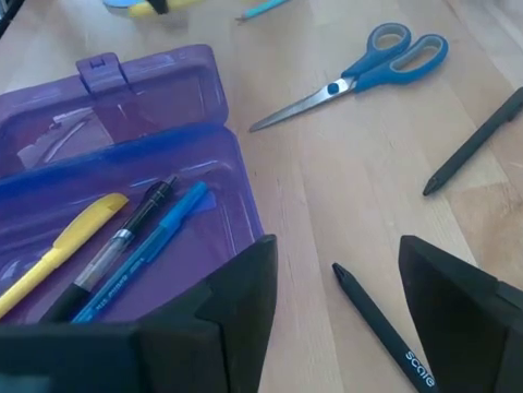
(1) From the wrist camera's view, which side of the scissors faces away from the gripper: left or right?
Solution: Right
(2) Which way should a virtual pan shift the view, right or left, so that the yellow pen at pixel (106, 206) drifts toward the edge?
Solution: Right
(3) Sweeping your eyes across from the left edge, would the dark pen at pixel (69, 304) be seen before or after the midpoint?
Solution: Before
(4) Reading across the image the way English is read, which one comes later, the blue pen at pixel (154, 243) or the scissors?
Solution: The scissors
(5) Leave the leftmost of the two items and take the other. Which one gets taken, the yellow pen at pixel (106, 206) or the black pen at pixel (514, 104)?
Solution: The black pen
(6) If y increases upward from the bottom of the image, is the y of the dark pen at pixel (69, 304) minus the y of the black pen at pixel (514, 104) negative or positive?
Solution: Negative
